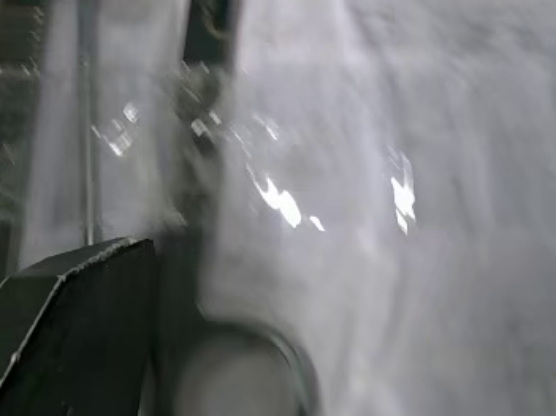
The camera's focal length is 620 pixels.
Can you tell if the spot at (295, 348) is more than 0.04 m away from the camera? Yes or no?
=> yes
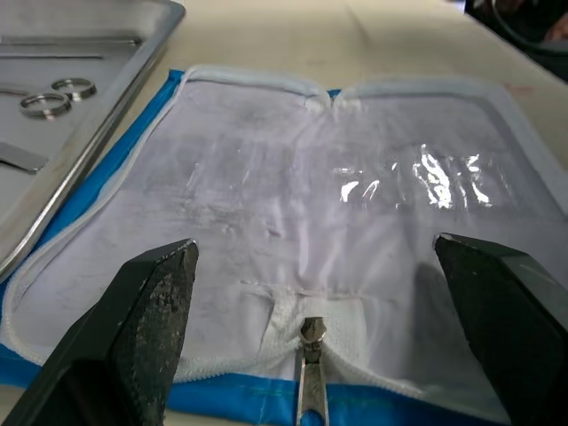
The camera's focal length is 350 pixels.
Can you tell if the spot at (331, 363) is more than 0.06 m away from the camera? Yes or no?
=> yes
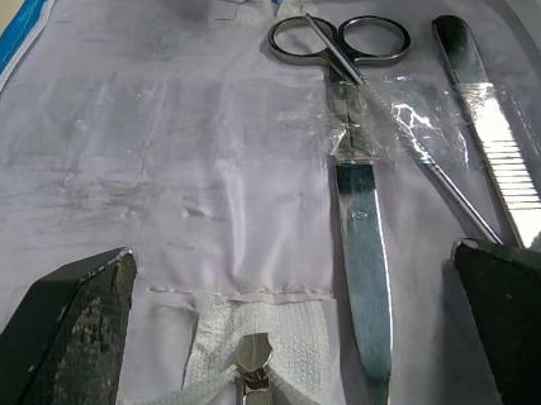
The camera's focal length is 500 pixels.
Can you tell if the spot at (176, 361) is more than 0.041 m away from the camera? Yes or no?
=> yes
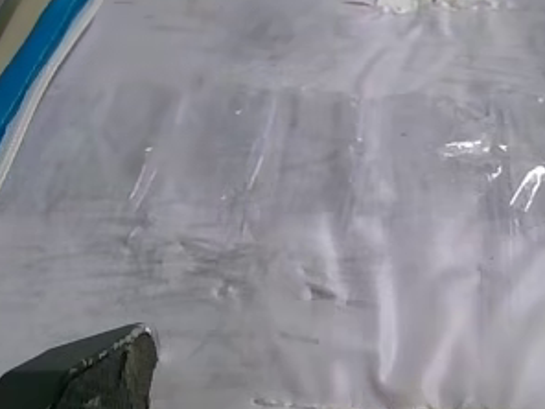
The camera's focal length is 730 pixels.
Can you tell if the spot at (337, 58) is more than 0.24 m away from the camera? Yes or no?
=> no
